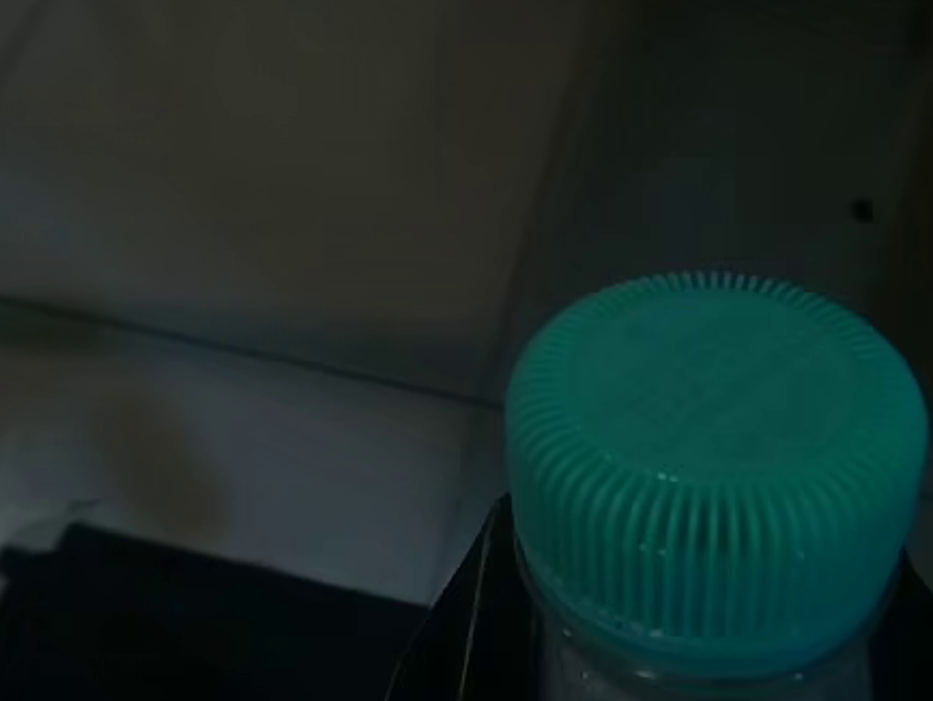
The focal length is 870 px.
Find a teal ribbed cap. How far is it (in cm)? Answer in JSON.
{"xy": [719, 428], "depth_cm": 6.4}
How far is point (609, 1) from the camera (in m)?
0.785
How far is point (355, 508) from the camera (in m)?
0.565
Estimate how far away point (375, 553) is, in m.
0.553
